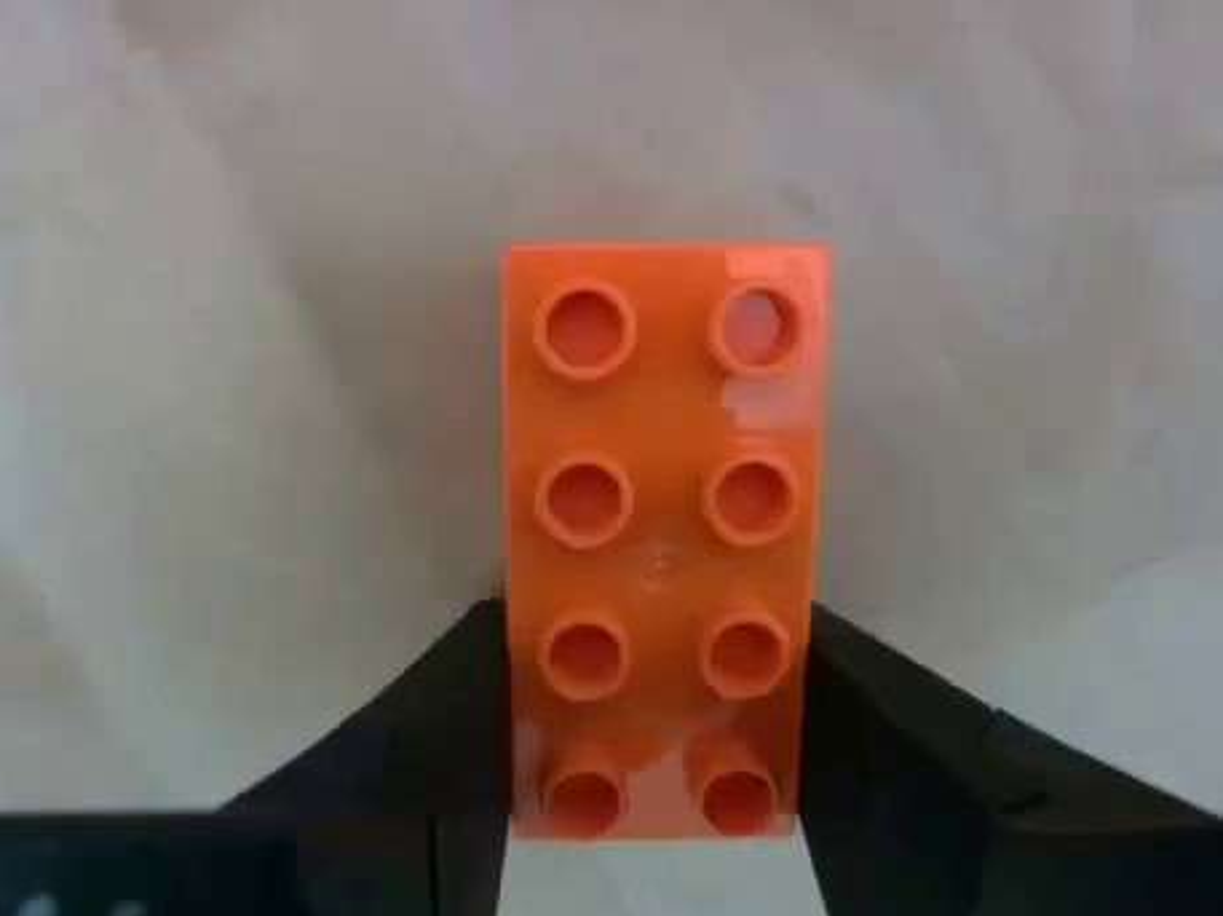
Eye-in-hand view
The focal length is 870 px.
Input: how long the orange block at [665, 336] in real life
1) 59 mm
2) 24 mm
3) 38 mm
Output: 1
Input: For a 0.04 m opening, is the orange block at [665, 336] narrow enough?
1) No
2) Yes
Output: 2
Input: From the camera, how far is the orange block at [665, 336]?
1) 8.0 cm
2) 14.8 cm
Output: 1
